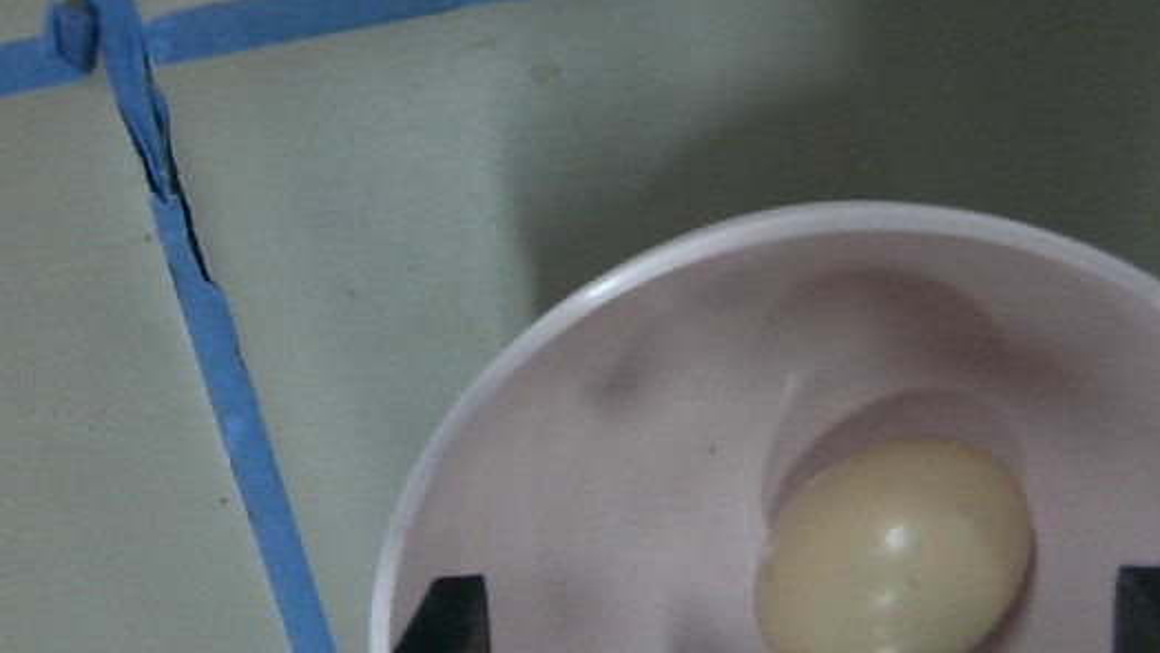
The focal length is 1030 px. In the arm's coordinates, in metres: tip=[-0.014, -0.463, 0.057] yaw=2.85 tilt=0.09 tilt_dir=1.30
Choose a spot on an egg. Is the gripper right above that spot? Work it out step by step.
Egg: pixel (897, 558)
Going straight down, the gripper lands at: (773, 441)
Gap right in the image ≈ 0.021 m
Gap up in the image ≈ -0.010 m
Image right, in the arm's axes = (cos(yaw), sin(yaw)) = (cos(2.85), sin(2.85)) = (-0.958, 0.287)
Image up, in the arm's axes = (-sin(yaw), cos(yaw)) = (-0.287, -0.958)
Move = gap right × image right + gap up × image up = 0.021 × (-0.958, 0.287) + (-0.010) × (-0.287, -0.958) = (-0.017, 0.016) m
Goal = tip + move = (-0.014, -0.463) + (-0.017, 0.016) = (-0.031, -0.447) m
Length of the move = √((-0.017)² + 0.016²) = 0.023 m
Lined up (within 0.02 m)? 0.023 ≥ 0.02, so no
